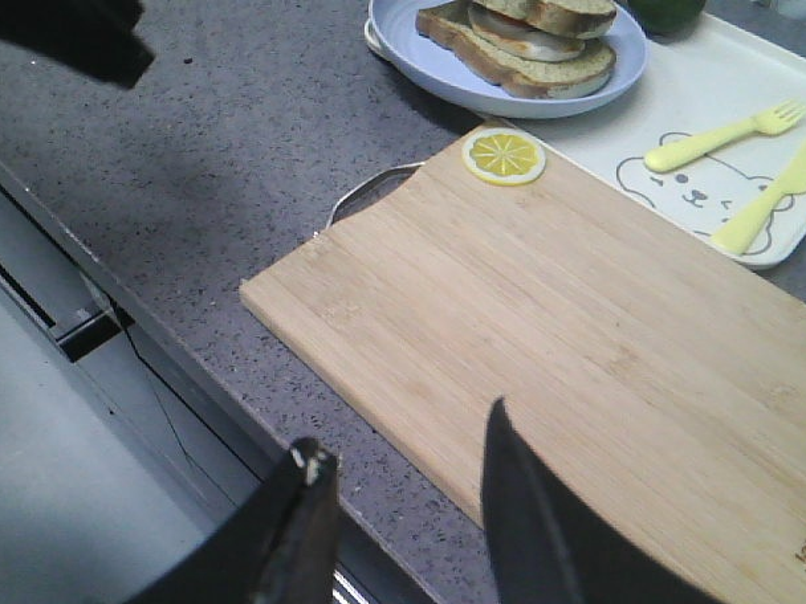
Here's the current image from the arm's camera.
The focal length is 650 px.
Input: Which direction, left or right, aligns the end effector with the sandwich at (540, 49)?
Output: right
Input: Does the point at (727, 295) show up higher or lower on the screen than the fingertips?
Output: higher
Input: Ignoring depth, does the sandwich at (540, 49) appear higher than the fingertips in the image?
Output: yes
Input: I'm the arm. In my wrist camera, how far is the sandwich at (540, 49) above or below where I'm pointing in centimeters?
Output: up 7.6 centimetres
